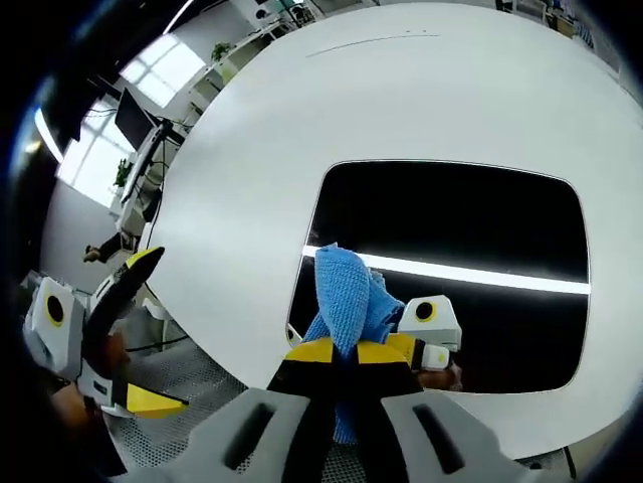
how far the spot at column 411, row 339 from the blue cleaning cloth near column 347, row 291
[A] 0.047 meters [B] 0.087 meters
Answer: A
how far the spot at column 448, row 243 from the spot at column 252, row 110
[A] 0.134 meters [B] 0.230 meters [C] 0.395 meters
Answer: C
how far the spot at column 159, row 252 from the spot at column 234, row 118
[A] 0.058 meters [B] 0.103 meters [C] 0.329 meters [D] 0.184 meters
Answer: C
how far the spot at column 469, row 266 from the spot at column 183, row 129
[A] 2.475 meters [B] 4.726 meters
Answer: B
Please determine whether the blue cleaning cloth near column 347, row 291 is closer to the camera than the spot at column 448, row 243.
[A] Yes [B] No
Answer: A
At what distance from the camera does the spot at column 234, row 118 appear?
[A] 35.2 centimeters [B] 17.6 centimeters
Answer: A
